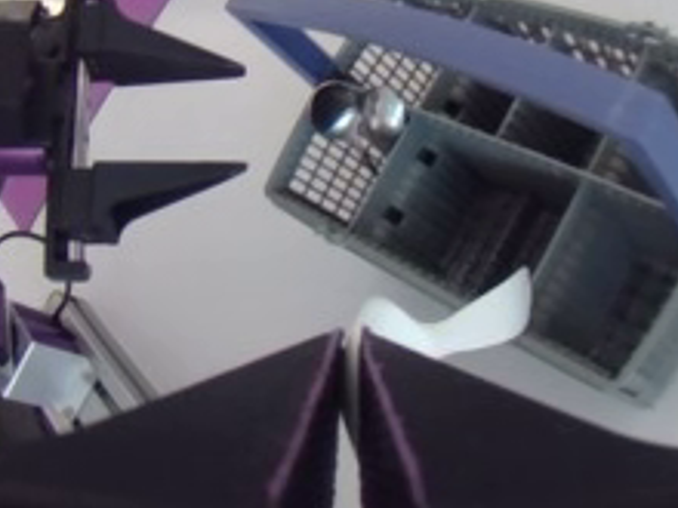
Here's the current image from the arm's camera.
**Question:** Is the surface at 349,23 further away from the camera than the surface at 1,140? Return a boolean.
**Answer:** false

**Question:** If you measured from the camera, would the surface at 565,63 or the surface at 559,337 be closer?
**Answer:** surface at 565,63

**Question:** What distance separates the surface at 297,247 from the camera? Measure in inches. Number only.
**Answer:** 20.4

